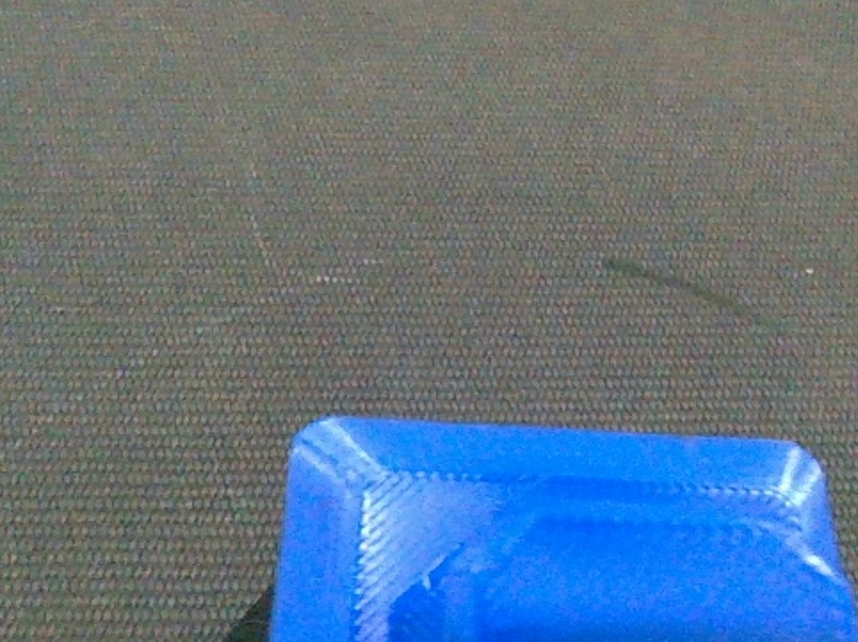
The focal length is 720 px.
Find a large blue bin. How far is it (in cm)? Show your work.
Location: (536, 626)
Opposite edges: (273, 622), (857, 622)
Size in pixels = 857 − 273 = 584 px
Real size ≈ 4.9 cm
Depth = focal length × real size ÷ size in pixels = 720 × 4.9 ÷ 584 = 6.0 cm
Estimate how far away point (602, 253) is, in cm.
15.7
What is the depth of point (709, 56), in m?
0.191
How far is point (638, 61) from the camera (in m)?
0.188
